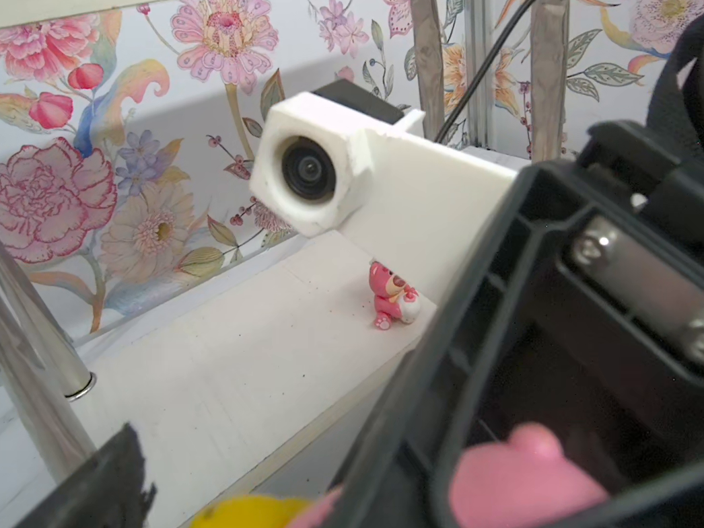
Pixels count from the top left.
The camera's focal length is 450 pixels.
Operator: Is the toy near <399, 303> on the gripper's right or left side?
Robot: I'd say right.
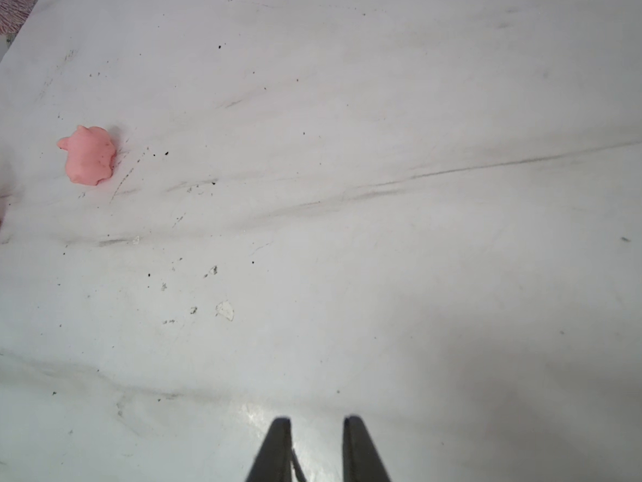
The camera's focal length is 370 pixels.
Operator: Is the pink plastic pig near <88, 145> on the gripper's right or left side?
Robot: I'd say left.
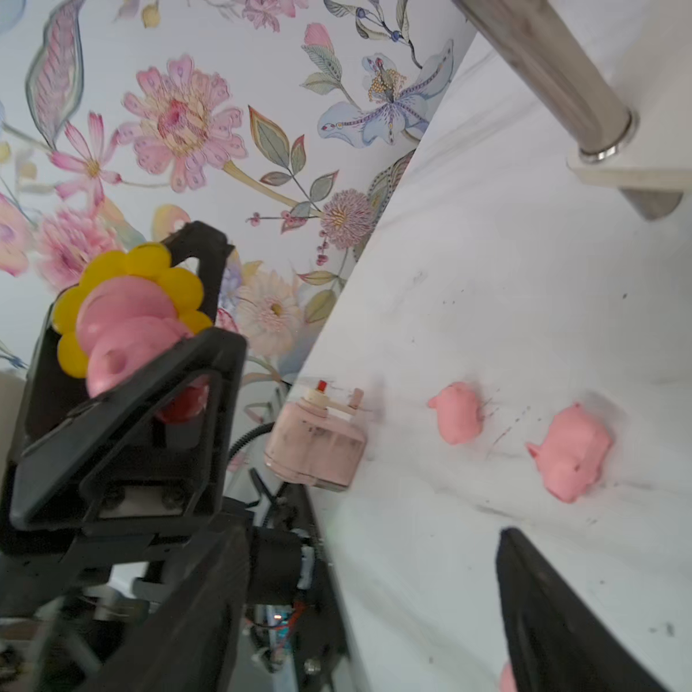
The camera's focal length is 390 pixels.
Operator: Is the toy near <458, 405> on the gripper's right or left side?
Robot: I'd say right.
